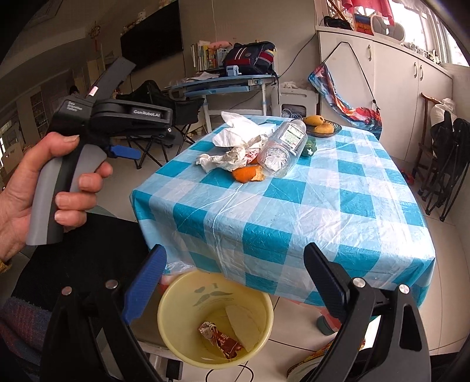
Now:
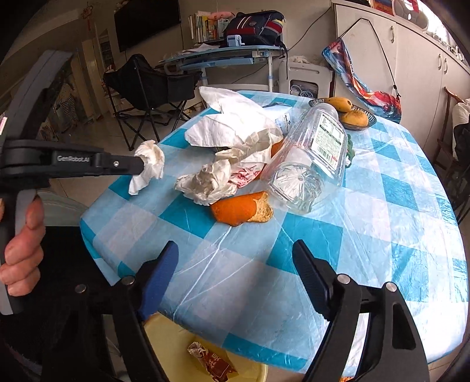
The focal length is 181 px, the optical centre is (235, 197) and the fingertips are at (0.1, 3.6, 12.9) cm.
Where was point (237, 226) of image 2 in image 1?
[246, 183]
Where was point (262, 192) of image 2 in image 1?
[259, 165]
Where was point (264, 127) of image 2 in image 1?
[258, 134]
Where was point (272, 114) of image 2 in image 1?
[263, 128]
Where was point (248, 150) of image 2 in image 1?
[251, 144]
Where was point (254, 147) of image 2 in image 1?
[254, 142]
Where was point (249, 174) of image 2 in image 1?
[253, 154]
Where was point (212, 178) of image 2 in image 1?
[237, 154]
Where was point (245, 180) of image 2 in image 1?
[250, 158]
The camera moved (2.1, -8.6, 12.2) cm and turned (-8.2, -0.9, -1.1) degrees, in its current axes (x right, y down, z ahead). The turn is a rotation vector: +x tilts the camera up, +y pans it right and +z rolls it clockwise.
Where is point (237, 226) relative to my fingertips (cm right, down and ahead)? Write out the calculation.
In image 1: (246, 183)
Lens distortion: small
Without the rotation = (246, 183) rotated by (8.2, 0.9, 1.1) degrees = (250, 157)
Shift in y = 157 - 226 = -69 px
Pixels from centre = 157 - 197 = -40 px
Depth = (focal length * move down - pixels from centre * move ahead) / shift = (181 * (-8.6) - (-40) * 12.2) / (-69) = (-1556.6 - (-488)) / (-69) = -1068.6 / (-69) = 15.5 cm
Right of the camera = (x - centre x) * depth / focal length = (237 - 235) * 15.5 / 181 = 0.2 cm
Down from the camera = (y - centre y) * depth / focal length = (226 - 197) * 15.5 / 181 = 2.5 cm
Offset = (right, down, depth) - fingertips = (0.2, 2.5, 15.5) - (0.1, 3.6, 12.9) = (0.1, -1.1, 2.6) cm
Is that point where the fingertips would close? no
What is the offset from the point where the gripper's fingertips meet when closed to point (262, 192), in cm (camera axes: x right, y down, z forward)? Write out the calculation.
In image 1: (259, 165)
Lens distortion: small
Without the rotation = (259, 165) rotated by (8.2, 0.9, 1.1) degrees = (264, 138)
Shift in y = 138 - 192 = -54 px
Pixels from centre = 138 - 197 = -59 px
Depth = (focal length * move down - pixels from centre * move ahead) / shift = (181 * (-8.6) - (-59) * 12.2) / (-54) = (-1556.6 - (-719.8)) / (-54) = -836.8 / (-54) = 15.5 cm
Right of the camera = (x - centre x) * depth / focal length = (262 - 235) * 15.5 / 181 = 2.3 cm
Down from the camera = (y - centre y) * depth / focal length = (192 - 197) * 15.5 / 181 = -0.4 cm
Offset = (right, down, depth) - fingertips = (2.3, -0.4, 15.5) - (0.1, 3.6, 12.9) = (2.2, -4.0, 2.6) cm
Is that point where the fingertips would close? no
